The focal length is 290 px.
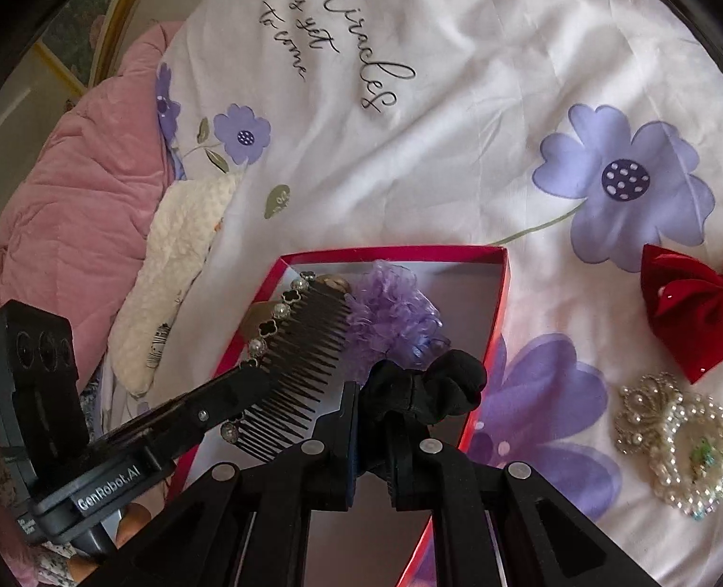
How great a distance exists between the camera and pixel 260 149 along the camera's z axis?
0.46 m

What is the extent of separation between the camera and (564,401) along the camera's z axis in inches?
4.48

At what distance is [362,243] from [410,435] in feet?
0.63

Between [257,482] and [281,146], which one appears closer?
[257,482]

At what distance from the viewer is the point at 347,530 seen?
4.90 inches

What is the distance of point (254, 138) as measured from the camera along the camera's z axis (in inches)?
17.84

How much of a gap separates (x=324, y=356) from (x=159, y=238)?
0.57m

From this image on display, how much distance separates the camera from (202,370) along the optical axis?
29.4 cm

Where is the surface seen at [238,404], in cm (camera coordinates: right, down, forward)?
(-6.0, 5.3, 12.5)

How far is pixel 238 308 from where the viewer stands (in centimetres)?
31.7

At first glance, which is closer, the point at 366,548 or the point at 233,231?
the point at 366,548

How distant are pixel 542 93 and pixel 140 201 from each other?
71.7 centimetres

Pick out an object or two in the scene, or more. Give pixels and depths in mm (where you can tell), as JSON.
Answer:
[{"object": "black scrunchie", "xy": [427, 383], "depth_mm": 90}, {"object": "red bow", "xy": [692, 312]}, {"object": "cream knit cloth", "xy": [171, 255], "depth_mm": 466}, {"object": "pink quilt", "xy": [76, 189]}, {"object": "pearl ornament", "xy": [678, 435]}, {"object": "comb", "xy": [304, 355]}]

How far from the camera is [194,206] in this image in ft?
1.55

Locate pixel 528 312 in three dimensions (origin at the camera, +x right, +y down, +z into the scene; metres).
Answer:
(0.102, 0.010, 0.157)

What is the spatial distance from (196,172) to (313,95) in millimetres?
388

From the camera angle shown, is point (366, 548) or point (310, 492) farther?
point (366, 548)

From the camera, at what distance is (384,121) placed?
0.28 meters
